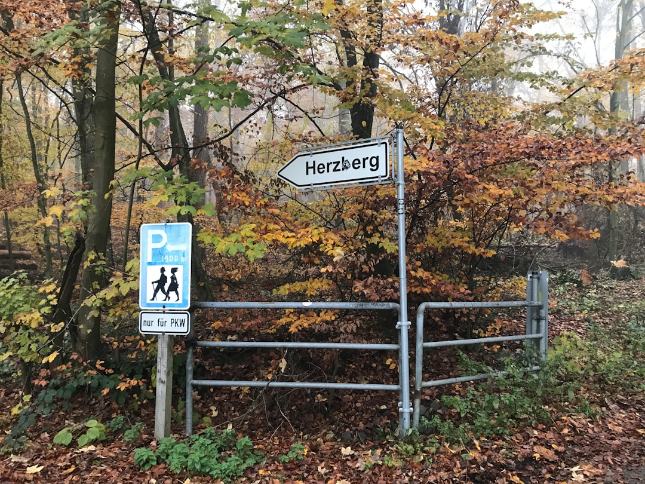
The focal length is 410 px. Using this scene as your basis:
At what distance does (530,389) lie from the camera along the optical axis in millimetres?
4602

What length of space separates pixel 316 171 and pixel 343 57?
440 cm

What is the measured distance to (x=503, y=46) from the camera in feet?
22.9

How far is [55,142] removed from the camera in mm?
14992

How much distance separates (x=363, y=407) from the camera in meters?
5.52

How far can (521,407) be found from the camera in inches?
165

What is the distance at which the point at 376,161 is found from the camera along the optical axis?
3.70m

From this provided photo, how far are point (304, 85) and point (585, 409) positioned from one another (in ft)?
18.4

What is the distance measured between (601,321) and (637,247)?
7372 mm

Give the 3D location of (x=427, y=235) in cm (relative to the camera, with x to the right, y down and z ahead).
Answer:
(157, -10, 615)

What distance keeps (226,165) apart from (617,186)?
5692 millimetres

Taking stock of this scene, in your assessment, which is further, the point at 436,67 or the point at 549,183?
the point at 436,67

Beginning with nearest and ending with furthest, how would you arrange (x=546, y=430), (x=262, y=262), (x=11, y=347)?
(x=546, y=430)
(x=11, y=347)
(x=262, y=262)

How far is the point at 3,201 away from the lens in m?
8.29

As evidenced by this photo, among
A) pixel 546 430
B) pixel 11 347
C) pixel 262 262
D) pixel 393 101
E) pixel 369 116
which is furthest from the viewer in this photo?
pixel 262 262

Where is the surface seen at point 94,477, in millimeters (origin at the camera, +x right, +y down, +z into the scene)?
(-1914, 1979, 3443)

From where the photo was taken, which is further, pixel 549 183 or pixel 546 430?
pixel 549 183

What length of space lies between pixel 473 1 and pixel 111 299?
10.7 m

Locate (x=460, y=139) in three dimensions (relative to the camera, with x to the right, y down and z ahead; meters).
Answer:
(2.12, -1.58, 6.32)

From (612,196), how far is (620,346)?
3.42 meters

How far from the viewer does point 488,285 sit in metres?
6.96

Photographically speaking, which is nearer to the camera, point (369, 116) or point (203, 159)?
point (369, 116)

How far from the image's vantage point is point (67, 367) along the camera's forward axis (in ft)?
17.4
